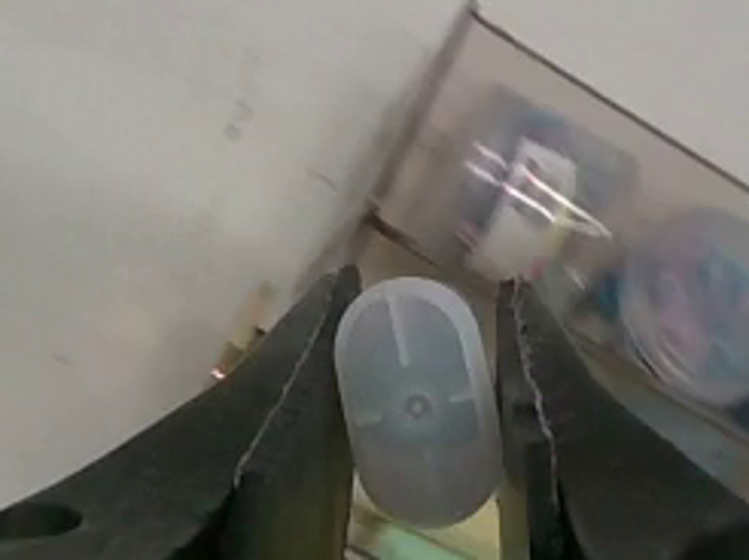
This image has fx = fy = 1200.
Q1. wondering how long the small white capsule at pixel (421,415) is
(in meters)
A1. 0.023 metres

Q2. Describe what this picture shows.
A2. Two dark gripper fingers are around a translucent, rounded plastic object above a pale surface, with a clear-sided box of blurry colorful items to the right.

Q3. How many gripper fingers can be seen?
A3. There are two gripper fingers in view.

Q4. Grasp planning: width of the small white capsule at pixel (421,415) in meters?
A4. 0.013 metres

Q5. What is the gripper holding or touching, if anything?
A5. It appears to be holding a translucent, whitish plastic object with rounded ends.

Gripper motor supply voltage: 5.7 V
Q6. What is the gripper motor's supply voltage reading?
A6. 5.7 V

